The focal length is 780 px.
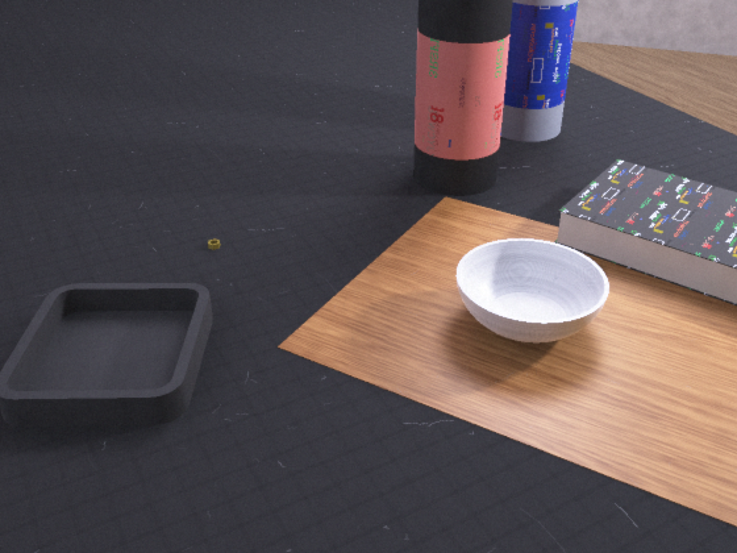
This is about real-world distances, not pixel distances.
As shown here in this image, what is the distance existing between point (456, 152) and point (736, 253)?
10.80 inches

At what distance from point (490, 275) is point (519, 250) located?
3.3 cm

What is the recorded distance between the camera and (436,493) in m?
0.462

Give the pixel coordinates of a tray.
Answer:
(107, 356)

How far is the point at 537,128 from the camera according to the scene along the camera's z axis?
884 millimetres

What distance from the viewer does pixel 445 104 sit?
730 mm

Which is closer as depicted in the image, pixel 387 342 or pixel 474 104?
pixel 387 342

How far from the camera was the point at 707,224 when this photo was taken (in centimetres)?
66.0

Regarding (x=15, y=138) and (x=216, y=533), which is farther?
(x=15, y=138)

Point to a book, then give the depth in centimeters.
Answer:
(695, 236), 64.3 centimeters

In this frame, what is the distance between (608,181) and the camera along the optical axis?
73.1 cm

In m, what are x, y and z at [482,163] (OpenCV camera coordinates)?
(0.114, -0.112, 0.766)

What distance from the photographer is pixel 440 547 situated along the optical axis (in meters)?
0.431

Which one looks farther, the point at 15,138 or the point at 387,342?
the point at 15,138

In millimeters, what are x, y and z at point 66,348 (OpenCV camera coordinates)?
(-217, 52, 576)

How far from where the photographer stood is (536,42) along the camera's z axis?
82.9cm

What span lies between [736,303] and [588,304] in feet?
0.438

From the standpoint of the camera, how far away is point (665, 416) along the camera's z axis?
51.1cm

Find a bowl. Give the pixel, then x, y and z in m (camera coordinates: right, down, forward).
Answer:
[531, 289], at (0.134, 0.010, 0.628)

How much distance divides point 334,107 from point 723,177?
46.9 centimetres
